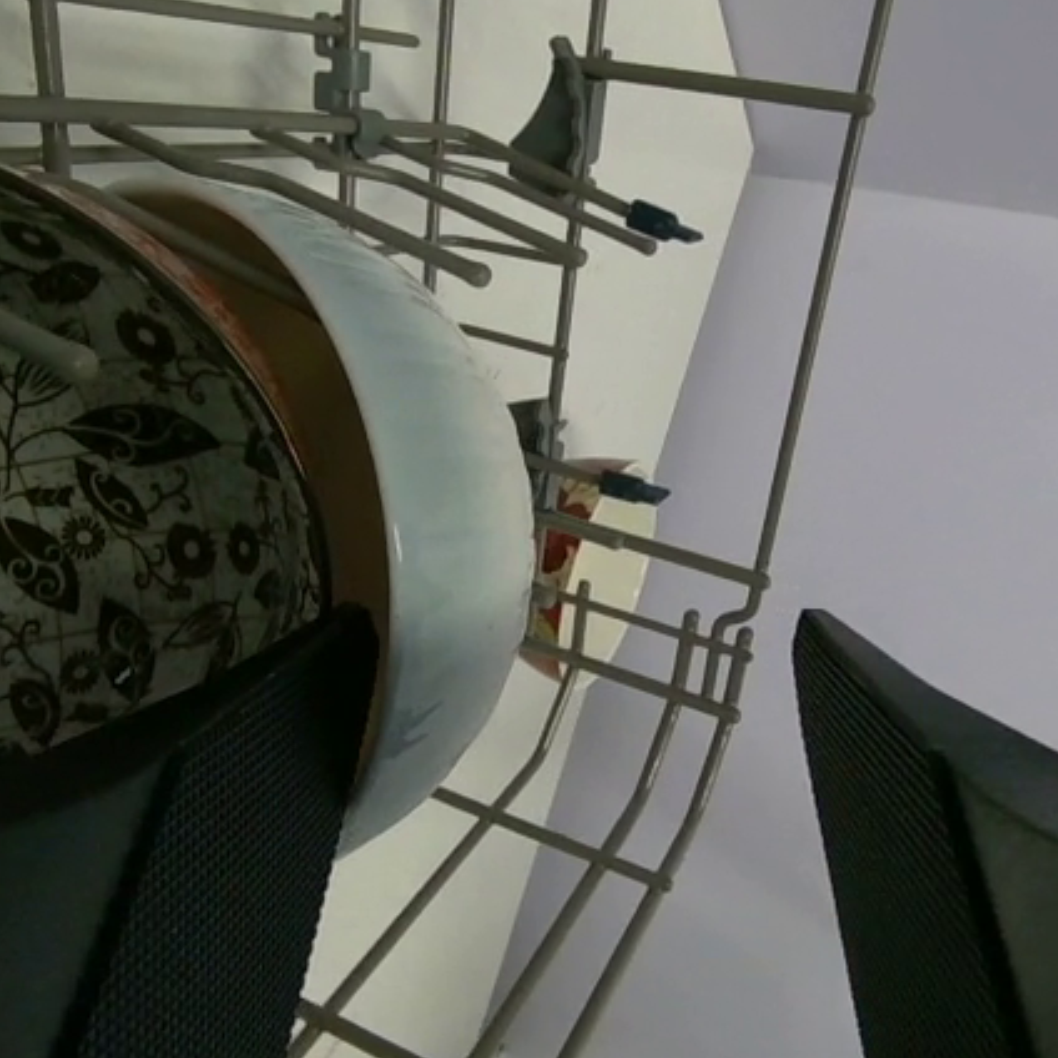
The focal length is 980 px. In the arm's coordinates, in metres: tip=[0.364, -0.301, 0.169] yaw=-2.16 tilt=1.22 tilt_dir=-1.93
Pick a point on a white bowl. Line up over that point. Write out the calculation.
White bowl: pixel (437, 425)
Spot straight below the gripper: (75, 476)
Error right in the picture: about -0.002 m
Error up in the picture: about 0.032 m
Picture right, in the arm's axes = (cos(yaw), sin(yaw)) = (cos(-2.16), sin(-2.16)) = (-0.556, -0.831)
Picture up, in the arm's axes = (-sin(yaw), cos(yaw)) = (0.831, -0.556)
Move = error right * picture right + error up * picture up = -0.002 * (-0.556, -0.831) + 0.032 * (0.831, -0.556) = (0.028, -0.016) m
Target = tip + move = (0.364, -0.301) + (0.028, -0.016) = (0.392, -0.317) m
Distance to move = sqrt(0.028^2 + (-0.016)^2) = 0.032 m
Lined up already (within 0.02 m)? 0.032 >= 0.02, so no
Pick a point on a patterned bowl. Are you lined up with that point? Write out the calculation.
Patterned bowl: pixel (51, 555)
Spot straight below the gripper: (75, 476)
Error right in the picture: about -0.007 m
Error up in the picture: about -0.016 m
Picture right, in the arm's axes = (cos(yaw), sin(yaw)) = (cos(-2.16), sin(-2.16)) = (-0.556, -0.831)
Picture up, in the arm's axes = (-sin(yaw), cos(yaw)) = (0.831, -0.556)
Move = error right * picture right + error up * picture up = -0.007 * (-0.556, -0.831) + (-0.016) * (0.831, -0.556) = (-0.009, 0.015) m
Target = tip + move = (0.364, -0.301) + (-0.009, 0.015) = (0.355, -0.286) m
Distance to move = sqrt((-0.009)^2 + 0.015^2) = 0.017 m
Lined up (within 0.02 m)? 0.017 < 0.02, so yes
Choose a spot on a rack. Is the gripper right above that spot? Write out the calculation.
Rack: pixel (345, 138)
Spot straight below the gripper: (75, 476)
Error right in the picture: about 0.116 m
Error up in the picture: about 0.026 m
Picture right, in the arm's axes = (cos(yaw), sin(yaw)) = (cos(-2.16), sin(-2.16)) = (-0.556, -0.831)
Picture up, in the arm's axes = (-sin(yaw), cos(yaw)) = (0.831, -0.556)
Move = error right * picture right + error up * picture up = 0.116 * (-0.556, -0.831) + 0.026 * (0.831, -0.556) = (-0.043, -0.111) m
Target = tip + move = (0.364, -0.301) + (-0.043, -0.111) = (0.321, -0.412) m
Distance to move = sqrt((-0.043)^2 + (-0.111)^2) = 0.119 m
Lined up (within 0.02 m)? 0.119 >= 0.02, so no
